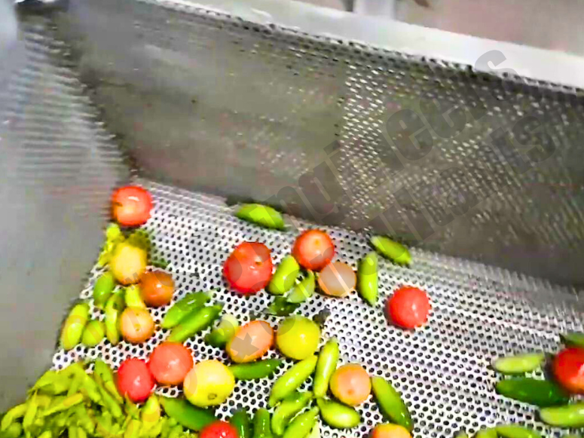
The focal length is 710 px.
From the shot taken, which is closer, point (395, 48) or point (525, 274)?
point (395, 48)

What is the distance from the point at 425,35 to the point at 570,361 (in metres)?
0.46

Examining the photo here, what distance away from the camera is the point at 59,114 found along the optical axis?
0.91 metres

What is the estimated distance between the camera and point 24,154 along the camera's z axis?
2.85 feet

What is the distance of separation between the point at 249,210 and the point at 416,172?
0.85ft

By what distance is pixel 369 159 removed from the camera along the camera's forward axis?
0.90 metres

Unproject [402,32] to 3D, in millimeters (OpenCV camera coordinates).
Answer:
(115, -194, 748)

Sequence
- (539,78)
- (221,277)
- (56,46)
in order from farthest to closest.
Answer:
(221,277), (56,46), (539,78)

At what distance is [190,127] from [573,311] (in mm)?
583

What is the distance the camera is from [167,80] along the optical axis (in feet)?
2.88

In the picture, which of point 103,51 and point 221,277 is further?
point 221,277

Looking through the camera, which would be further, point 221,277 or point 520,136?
point 221,277

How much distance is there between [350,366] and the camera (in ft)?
3.01

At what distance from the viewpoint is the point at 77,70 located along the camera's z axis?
900 millimetres

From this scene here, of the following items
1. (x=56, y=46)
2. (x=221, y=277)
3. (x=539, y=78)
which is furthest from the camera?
(x=221, y=277)

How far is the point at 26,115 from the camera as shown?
2.81 feet

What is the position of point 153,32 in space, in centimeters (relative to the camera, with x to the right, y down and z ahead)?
(-16, -21, 82)

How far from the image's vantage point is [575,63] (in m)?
0.72

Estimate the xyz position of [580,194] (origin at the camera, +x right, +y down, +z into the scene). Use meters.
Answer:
(0.34, -0.03, 0.84)

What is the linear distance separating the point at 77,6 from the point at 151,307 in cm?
41

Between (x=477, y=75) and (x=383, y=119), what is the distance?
0.43 ft

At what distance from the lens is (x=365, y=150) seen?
0.89 m

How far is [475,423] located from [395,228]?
284 millimetres
